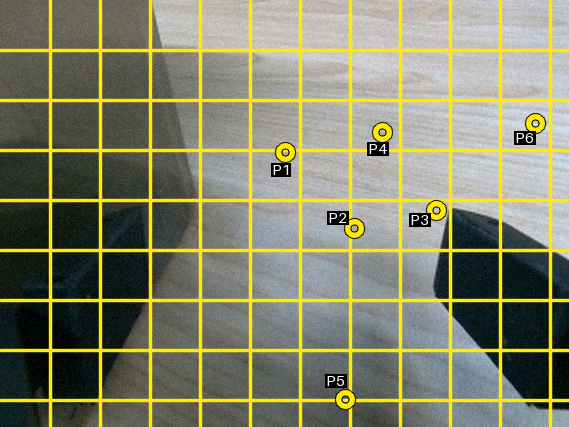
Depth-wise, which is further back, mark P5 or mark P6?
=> Mark P6.
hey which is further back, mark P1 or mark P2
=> Mark P1.
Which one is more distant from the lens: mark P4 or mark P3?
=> Mark P4.
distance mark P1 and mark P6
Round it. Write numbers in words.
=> Eleven centimetres.
